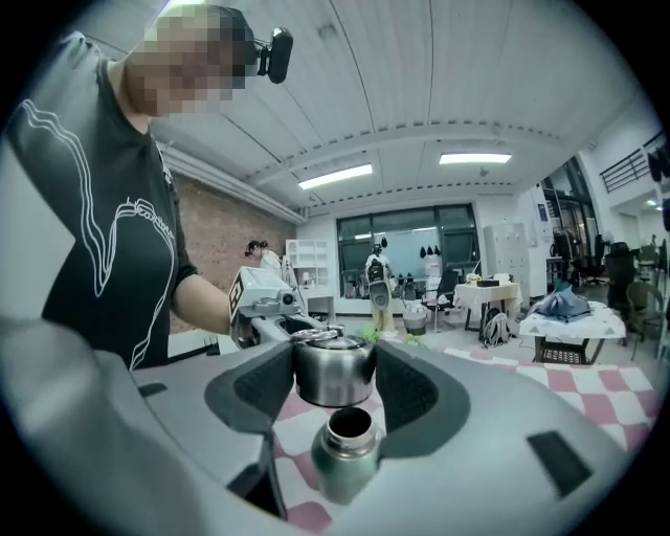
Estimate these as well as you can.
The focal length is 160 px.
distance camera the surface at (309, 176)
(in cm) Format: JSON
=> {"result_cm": 266.8}
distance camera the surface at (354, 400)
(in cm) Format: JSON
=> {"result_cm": 7.5}
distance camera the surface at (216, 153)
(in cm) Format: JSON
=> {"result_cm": 169.4}
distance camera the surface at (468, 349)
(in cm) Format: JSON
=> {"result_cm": 145.5}
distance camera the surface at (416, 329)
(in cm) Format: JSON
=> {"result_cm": 220.7}
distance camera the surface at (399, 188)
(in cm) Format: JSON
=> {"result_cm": 316.5}
